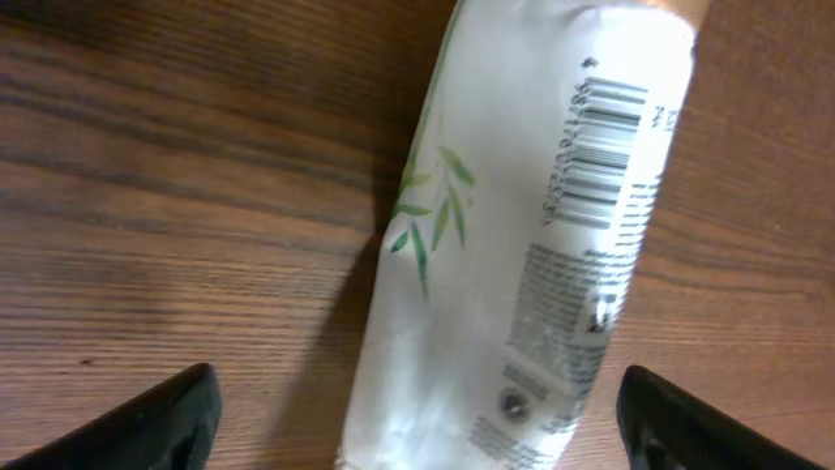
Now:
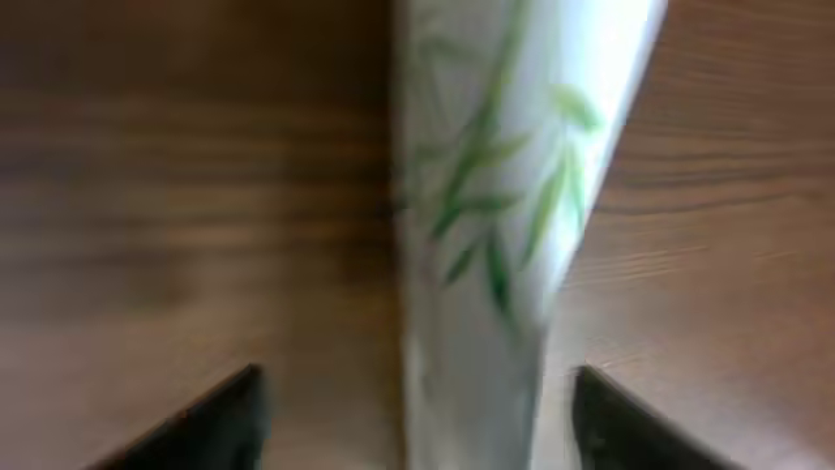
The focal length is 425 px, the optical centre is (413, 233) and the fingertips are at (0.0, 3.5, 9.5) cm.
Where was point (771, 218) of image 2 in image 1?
[779, 310]
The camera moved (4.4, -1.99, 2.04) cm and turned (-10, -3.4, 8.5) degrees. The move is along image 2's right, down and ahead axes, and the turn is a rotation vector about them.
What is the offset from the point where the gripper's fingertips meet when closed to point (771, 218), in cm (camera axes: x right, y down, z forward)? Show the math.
In image 1: (779, 310)
Lens distortion: small
Without the rotation = (779, 310) rotated by (10, 3.4, -8.5) degrees = (825, 178)
Disparity in x = 825 - 771 = 54 px
Pixels from centre = 825 - 413 = 412 px
Depth = (focal length × move right - pixels from centre × move ahead) / disparity = (425 × 4.4 - 412 × 2.04) / 54 = (1870 - 840.48) / 54 = 1029.52 / 54 = 19.1 cm
Right of the camera ≈ 16.3 cm
Down from the camera ≈ -0.7 cm
Offset = (right, down, depth) - fingertips = (16.3, -0.7, 19.1) - (0.0, 3.5, 9.5) = (16.3, -4.2, 9.6) cm
Between the fingers? no
